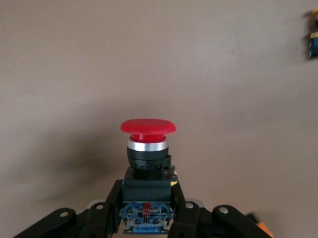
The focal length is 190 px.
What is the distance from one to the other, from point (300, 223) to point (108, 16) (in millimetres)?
544

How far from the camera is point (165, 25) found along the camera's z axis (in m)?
0.321

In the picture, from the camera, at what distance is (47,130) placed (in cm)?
35.2

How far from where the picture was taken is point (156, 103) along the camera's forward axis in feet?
1.133

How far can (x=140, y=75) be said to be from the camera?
13.23 inches

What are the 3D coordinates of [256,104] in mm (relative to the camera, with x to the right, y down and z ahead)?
(175, -27, 347)

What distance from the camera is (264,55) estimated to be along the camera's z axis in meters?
0.331

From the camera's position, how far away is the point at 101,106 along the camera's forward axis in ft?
1.132

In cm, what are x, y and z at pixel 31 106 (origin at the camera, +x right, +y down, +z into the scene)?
(-23.2, -2.4, 34.3)

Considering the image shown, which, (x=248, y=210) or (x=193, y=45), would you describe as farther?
(x=248, y=210)

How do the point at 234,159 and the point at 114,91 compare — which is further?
the point at 234,159

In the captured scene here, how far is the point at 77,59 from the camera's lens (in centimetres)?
33.0

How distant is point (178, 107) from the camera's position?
34.7 centimetres

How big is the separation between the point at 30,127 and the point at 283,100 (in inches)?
18.27

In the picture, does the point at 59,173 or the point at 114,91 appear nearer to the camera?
the point at 114,91

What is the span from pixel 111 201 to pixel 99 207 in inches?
0.41

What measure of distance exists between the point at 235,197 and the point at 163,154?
0.320 metres
